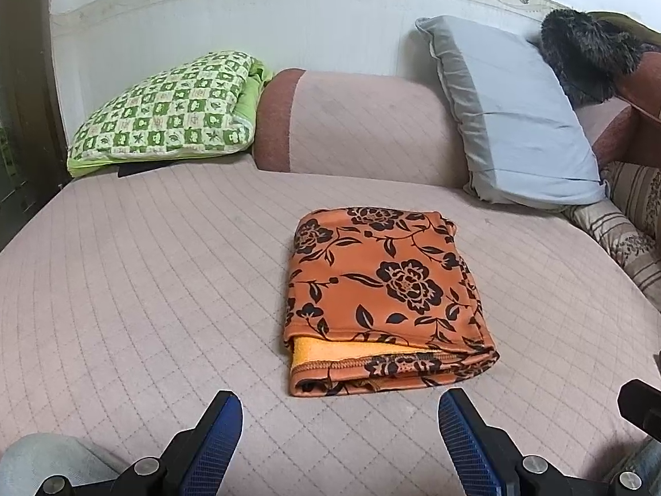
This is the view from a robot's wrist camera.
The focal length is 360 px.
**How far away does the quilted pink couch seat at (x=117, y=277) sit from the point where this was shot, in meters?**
I'd estimate 0.523 m.

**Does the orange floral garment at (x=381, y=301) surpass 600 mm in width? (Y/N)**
N

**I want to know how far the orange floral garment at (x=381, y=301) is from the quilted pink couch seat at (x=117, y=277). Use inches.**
Straight line: 17.1 in.

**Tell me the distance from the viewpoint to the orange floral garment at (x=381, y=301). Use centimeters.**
That's 44.4 cm.

